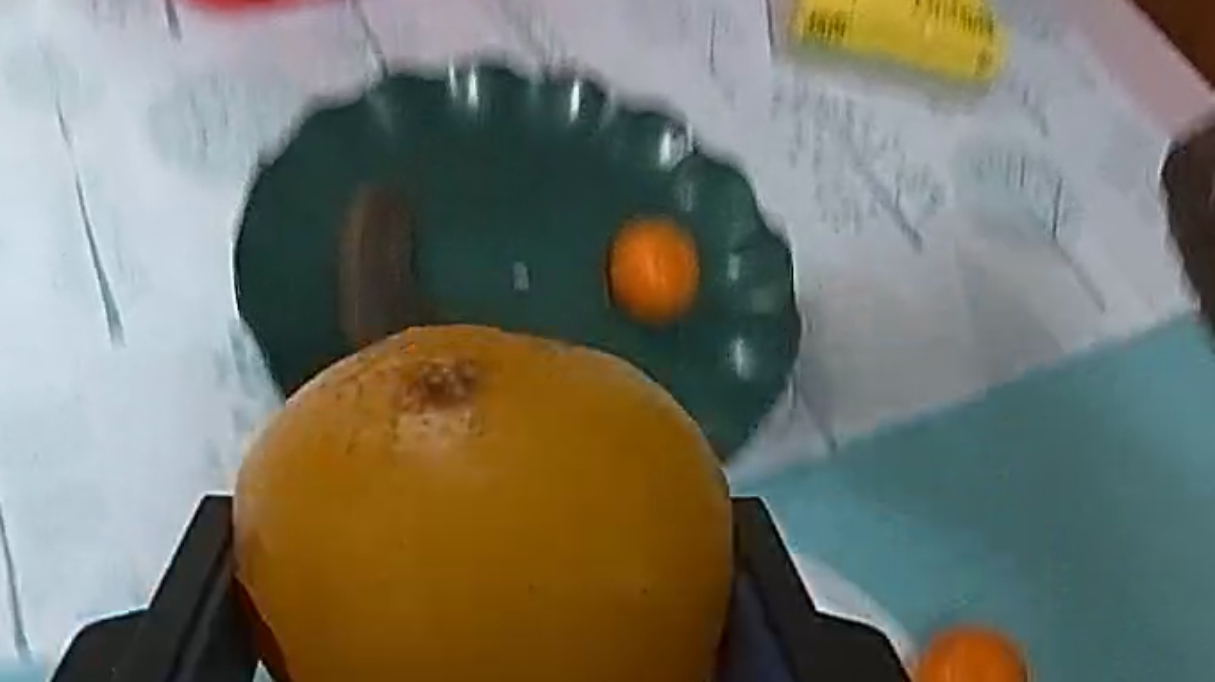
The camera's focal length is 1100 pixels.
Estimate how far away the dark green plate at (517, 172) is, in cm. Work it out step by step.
True size ≈ 24.0 cm
Edges: (246, 206), (792, 286)
Apparent size = √((792 − 246)² + (286 − 206)²) = 552 px
Depth = focal length × true size / apparent size = 1100 × 24.0 / 552 = 47.8 cm
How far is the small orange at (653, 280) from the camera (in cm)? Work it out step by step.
True size ≈ 4.6 cm
Edges: (653, 216), (653, 325)
Apparent size = 325 − 216 = 109 px
Depth = focal length × true size / apparent size = 1100 × 4.6 / 109 = 46.4 cm
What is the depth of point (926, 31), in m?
0.577
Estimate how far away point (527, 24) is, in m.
0.599
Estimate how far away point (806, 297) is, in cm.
50.1
